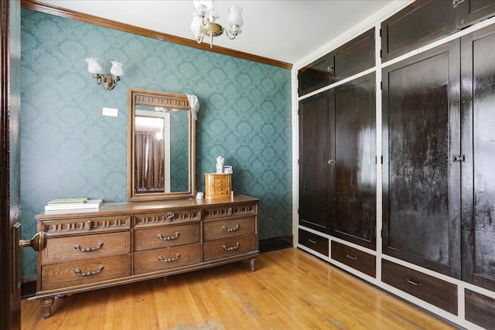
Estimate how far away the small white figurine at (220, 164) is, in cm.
300.8
